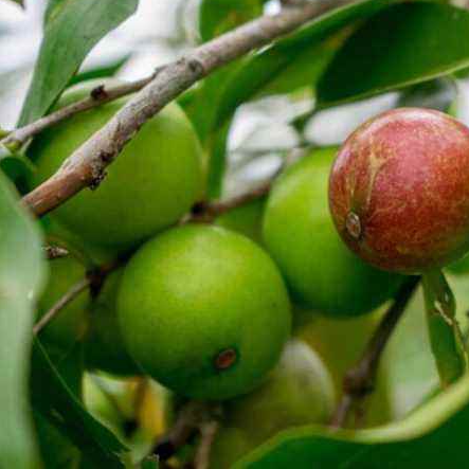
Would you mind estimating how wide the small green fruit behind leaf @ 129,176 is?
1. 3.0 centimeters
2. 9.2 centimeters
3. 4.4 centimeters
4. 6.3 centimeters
1
